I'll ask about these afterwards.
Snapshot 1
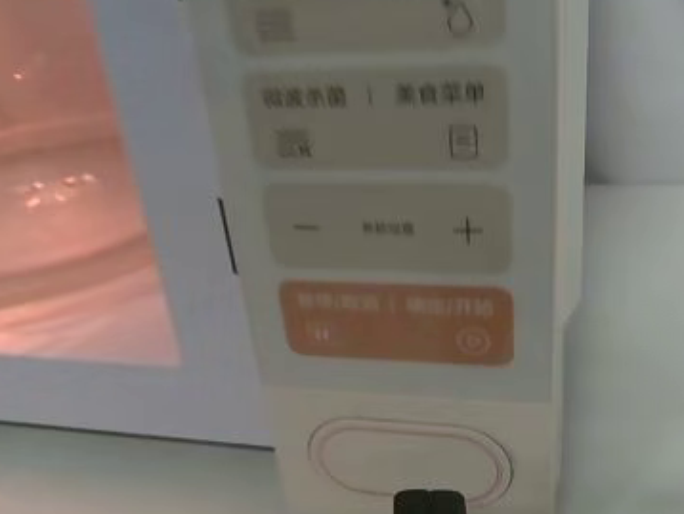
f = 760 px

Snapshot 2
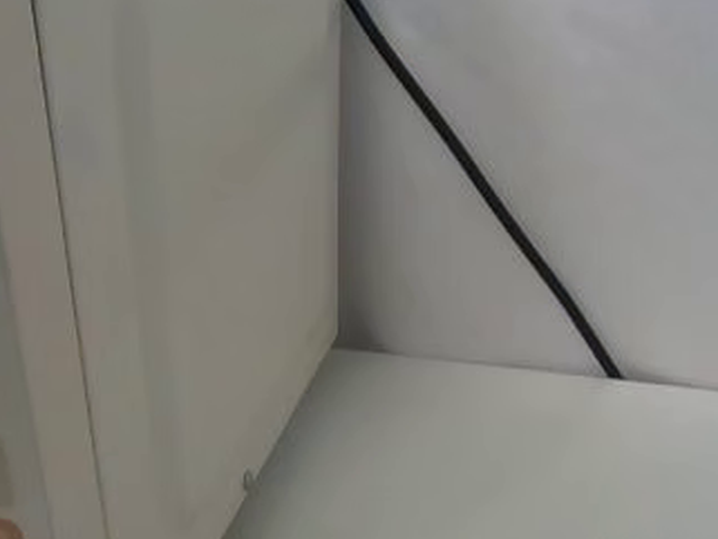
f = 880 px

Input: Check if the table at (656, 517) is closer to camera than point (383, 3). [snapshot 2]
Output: yes
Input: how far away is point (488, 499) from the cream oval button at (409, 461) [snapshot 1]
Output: 2.5 cm
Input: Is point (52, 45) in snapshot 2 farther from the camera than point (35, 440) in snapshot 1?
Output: no
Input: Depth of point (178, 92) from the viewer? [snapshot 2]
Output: 25.5 cm
